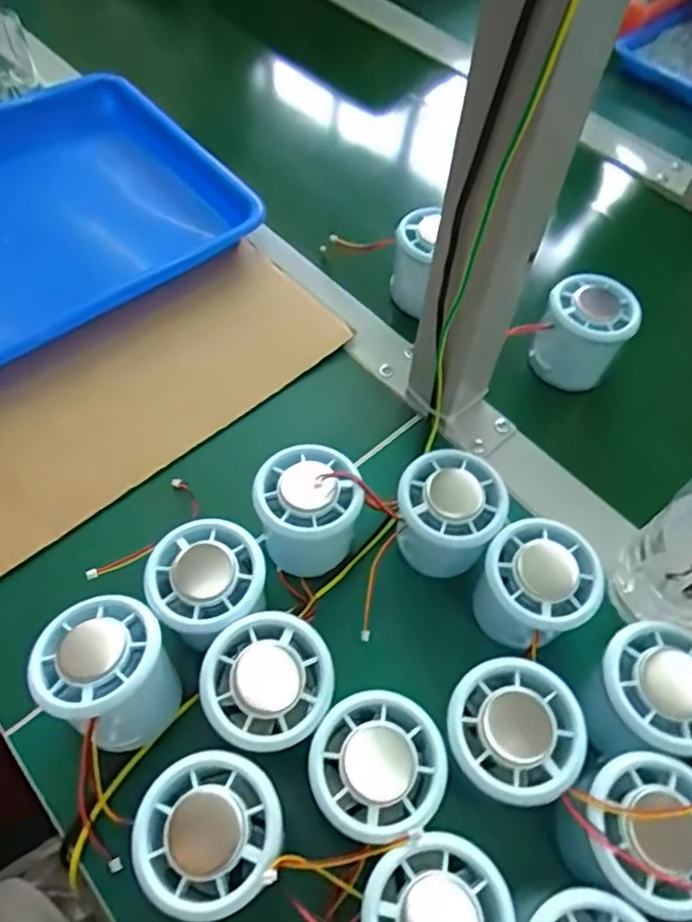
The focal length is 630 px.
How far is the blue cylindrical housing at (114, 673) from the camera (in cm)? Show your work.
Edge pixels: (110, 594), (111, 753)
Real size ≈ 7.5 cm
Apparent size = √((111 - 110)² + (753 - 594)²) = 159 px
Depth = focal length · real size / apparent size = 630 · 7.5 / 159 = 29.7 cm
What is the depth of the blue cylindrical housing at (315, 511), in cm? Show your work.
Edge pixels: (307, 444), (307, 579)
Real size ≈ 7.5 cm
Apparent size = 579 - 444 = 135 px
Depth = focal length · real size / apparent size = 630 · 7.5 / 135 = 35.0 cm
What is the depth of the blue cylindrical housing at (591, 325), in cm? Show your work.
Edge pixels: (618, 281), (541, 380)
Real size ≈ 8.4 cm
Apparent size = √((618 - 541)² + (380 - 281)²) = 125 px
Depth = focal length · real size / apparent size = 630 · 8.4 / 125 = 42.3 cm
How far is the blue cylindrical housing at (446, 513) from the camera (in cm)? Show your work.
Edge pixels: (452, 449), (452, 578)
Real size ≈ 7.2 cm
Apparent size = 578 - 449 = 129 px
Depth = focal length · real size / apparent size = 630 · 7.2 / 129 = 35.2 cm
